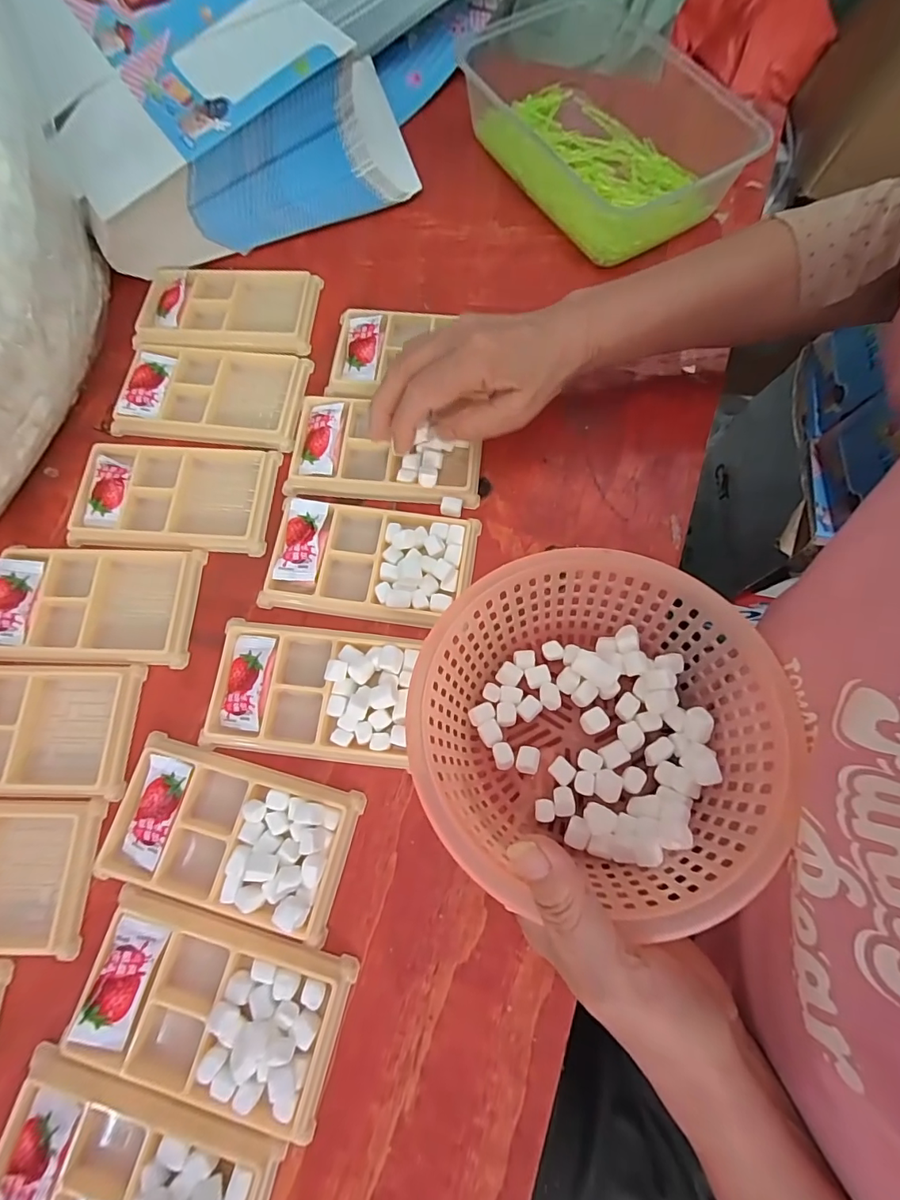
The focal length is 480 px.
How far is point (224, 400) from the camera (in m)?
0.352
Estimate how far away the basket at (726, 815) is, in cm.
24.5
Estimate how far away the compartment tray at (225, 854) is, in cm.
26.7
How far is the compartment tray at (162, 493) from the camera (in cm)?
33.4
